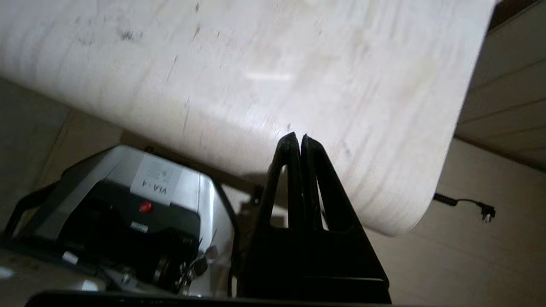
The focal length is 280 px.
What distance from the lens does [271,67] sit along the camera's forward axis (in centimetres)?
18.6

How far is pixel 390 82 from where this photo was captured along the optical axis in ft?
0.63

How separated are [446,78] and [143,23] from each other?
215 mm

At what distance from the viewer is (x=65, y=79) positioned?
0.18m

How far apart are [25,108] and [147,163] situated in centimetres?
56.2

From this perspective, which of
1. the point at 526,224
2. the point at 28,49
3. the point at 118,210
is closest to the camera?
the point at 28,49

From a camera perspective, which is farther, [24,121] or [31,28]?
[24,121]

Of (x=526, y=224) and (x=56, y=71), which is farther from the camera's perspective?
(x=526, y=224)

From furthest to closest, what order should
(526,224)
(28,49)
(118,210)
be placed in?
(526,224) > (118,210) > (28,49)

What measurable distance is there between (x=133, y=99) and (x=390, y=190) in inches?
7.10

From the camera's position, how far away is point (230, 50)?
0.18 metres

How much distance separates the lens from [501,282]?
957 millimetres

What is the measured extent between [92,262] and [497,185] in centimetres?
129.4

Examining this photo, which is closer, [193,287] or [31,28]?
[31,28]

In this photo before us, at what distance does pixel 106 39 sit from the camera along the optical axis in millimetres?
181

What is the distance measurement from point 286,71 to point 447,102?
11.7 cm

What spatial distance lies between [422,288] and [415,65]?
101.4cm

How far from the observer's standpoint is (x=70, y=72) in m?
0.18

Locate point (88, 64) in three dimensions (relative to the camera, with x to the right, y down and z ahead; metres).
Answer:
(-0.122, -0.060, 0.179)

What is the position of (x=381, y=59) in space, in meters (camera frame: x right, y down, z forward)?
(0.076, -0.068, 0.194)

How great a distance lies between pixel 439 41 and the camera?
0.20 meters

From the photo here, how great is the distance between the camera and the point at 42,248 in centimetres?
62.0

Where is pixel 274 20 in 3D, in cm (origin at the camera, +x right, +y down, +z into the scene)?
(0.0, -9.4, 19.0)
